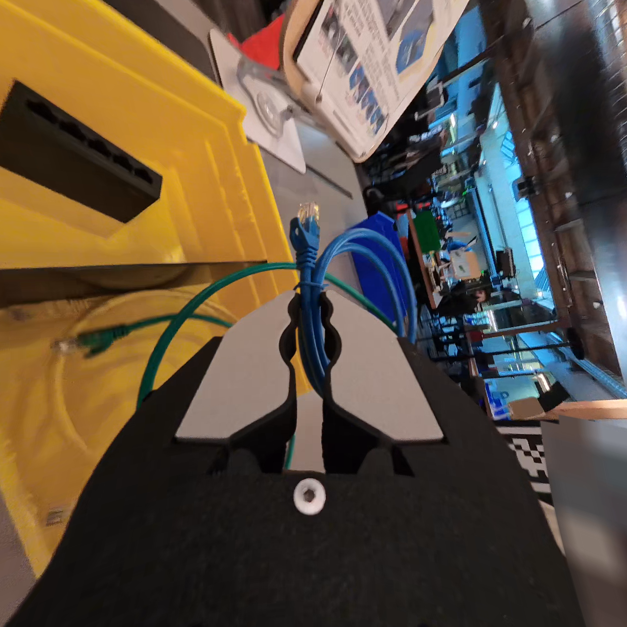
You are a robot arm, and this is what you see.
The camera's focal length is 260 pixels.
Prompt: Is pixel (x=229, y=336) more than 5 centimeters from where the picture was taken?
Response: Yep

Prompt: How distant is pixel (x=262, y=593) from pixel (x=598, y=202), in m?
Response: 4.895 meters

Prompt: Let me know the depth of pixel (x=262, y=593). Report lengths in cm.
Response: 3.8 centimeters

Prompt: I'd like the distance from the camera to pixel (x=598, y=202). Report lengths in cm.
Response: 319.8 centimeters

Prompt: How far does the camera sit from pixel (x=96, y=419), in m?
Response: 0.183 meters

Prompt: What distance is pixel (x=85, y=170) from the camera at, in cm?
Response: 18.0 centimeters

